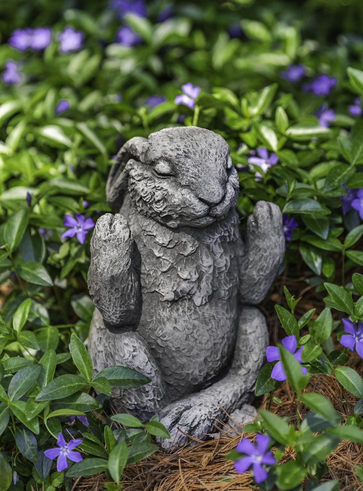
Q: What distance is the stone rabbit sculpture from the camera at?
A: 53.5 cm
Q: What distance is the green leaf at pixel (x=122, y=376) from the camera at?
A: 51.2 cm
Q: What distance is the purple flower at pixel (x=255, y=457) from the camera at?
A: 45.6 cm
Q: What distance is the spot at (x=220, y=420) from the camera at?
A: 55.2 cm
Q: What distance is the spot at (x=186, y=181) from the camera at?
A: 51.5 cm
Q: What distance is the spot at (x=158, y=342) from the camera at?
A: 54.4 cm
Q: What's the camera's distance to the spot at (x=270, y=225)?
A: 56.5 cm
